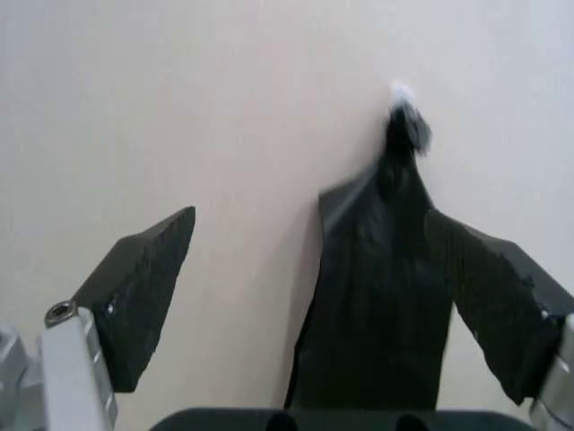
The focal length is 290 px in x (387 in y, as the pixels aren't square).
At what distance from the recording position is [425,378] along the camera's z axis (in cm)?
49.8

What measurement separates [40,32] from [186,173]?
0.184 m

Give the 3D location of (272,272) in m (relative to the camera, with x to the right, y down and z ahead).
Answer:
(-0.019, 0.060, 0.426)

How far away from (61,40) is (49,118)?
2.59 inches

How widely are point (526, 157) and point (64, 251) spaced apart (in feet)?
2.770

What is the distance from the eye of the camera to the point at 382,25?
476 mm

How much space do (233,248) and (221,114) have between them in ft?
0.446

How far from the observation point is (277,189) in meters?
0.423

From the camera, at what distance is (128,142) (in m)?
0.348

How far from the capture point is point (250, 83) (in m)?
0.400

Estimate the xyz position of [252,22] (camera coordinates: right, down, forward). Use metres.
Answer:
(-0.045, -0.199, 0.397)

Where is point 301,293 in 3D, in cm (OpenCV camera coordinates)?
(2.5, 8.6, 44.6)

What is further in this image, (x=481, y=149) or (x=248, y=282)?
(x=481, y=149)

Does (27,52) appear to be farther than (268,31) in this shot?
No

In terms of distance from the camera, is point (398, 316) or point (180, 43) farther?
point (398, 316)

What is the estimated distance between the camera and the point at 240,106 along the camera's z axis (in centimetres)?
39.7

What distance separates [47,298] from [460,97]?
0.685 m

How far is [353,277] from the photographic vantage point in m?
0.438

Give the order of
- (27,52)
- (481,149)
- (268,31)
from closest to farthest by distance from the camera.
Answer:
(27,52), (268,31), (481,149)

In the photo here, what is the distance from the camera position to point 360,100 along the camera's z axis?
468mm

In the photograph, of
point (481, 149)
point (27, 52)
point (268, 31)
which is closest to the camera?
point (27, 52)

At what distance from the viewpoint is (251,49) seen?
1.306ft

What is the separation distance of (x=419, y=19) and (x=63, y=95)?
537mm
